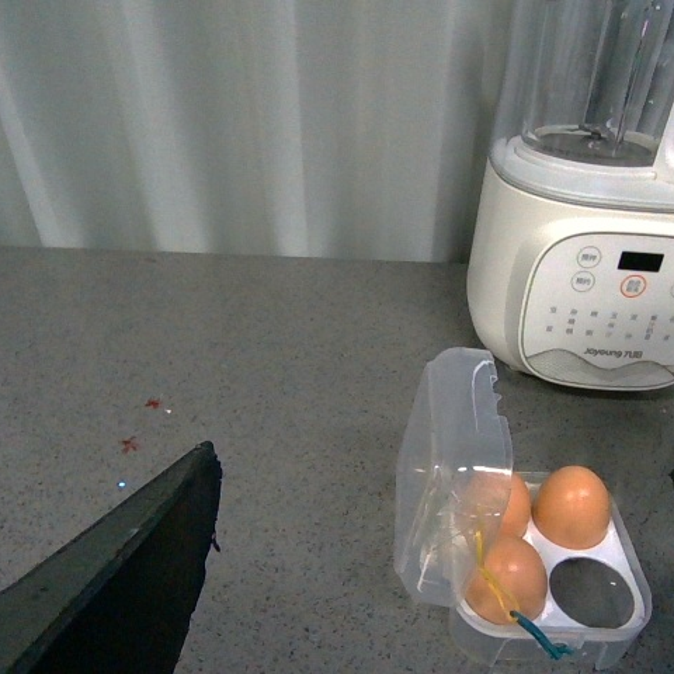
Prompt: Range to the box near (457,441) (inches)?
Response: 8.9

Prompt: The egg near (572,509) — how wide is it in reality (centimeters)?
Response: 4.0

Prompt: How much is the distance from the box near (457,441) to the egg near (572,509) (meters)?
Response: 0.125

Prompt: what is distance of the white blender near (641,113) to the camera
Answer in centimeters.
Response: 47.0

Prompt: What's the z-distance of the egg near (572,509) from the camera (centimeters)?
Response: 31.2

